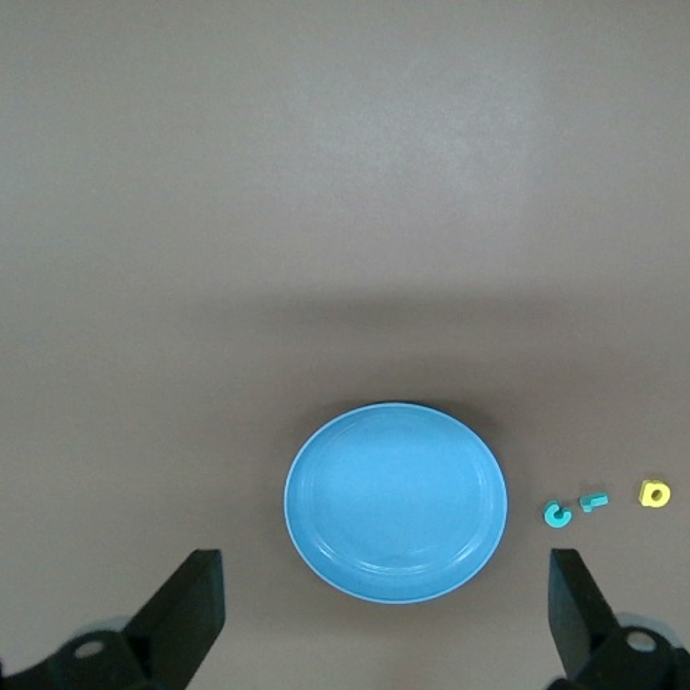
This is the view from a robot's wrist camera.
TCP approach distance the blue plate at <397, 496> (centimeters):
34
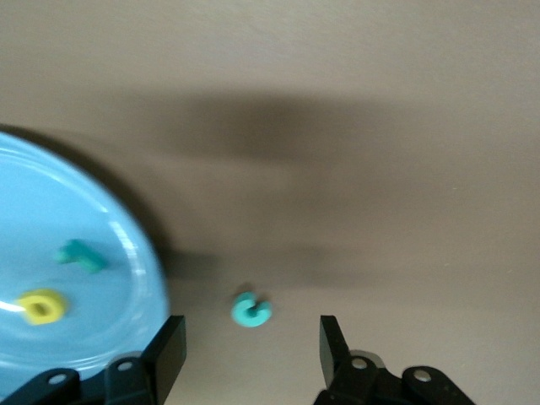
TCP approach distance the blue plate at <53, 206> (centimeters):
3
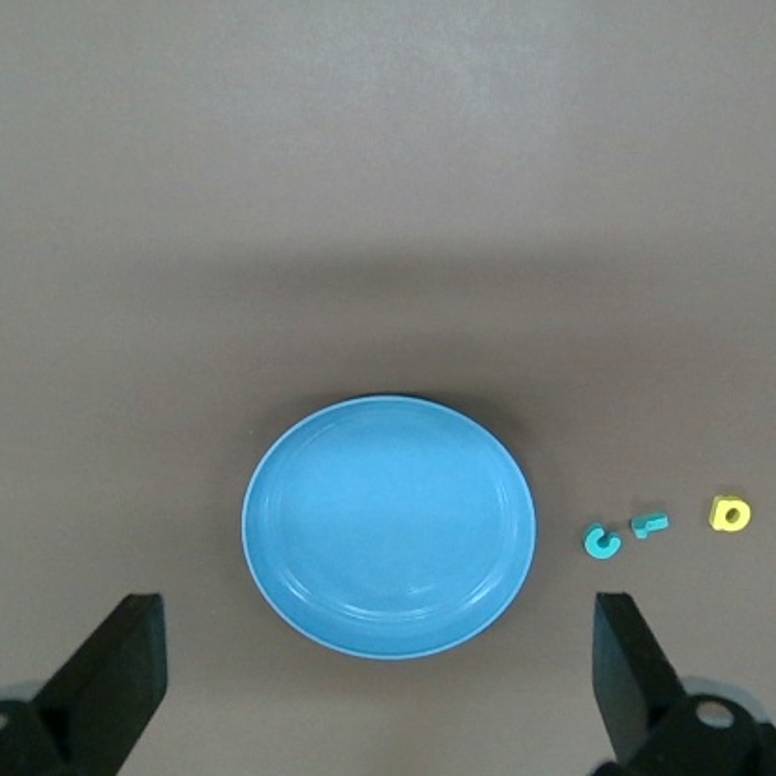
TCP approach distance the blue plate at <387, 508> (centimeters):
34
